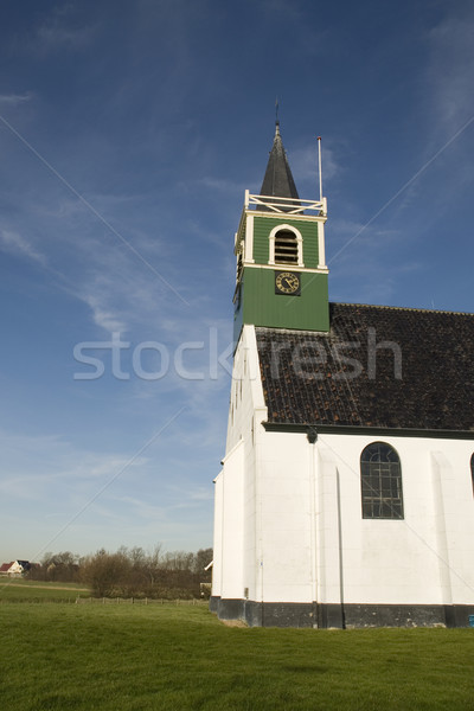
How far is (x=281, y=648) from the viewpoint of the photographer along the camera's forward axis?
13.0 metres

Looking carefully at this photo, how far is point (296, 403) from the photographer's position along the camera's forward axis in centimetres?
2120

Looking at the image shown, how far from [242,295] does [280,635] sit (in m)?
15.5

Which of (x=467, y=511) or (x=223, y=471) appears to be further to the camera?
(x=223, y=471)

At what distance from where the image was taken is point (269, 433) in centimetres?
2033

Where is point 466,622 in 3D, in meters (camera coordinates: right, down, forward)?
(7.73, 9.01, 18.70)

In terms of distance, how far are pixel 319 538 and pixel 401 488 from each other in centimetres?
369

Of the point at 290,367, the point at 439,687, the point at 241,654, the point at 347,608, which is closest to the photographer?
the point at 439,687

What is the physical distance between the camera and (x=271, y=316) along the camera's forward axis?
2575 cm

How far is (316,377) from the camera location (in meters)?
22.6

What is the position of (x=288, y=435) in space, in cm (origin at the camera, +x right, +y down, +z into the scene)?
(190, 294, 2041)

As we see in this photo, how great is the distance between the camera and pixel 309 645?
13.8 meters

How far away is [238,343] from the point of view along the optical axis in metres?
26.8

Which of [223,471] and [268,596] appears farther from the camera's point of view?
[223,471]

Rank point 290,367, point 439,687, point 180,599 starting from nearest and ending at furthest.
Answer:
point 439,687 → point 290,367 → point 180,599

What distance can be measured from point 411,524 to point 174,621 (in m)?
9.08

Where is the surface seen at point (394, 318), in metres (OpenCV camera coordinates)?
(7.61, -1.81, 26.86)

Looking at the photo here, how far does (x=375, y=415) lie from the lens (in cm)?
2116

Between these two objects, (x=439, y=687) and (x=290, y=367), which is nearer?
(x=439, y=687)

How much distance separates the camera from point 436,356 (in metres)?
24.8

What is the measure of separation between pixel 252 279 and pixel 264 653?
1728cm

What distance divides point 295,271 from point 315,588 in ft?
46.7

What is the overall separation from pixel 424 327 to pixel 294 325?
20.9ft
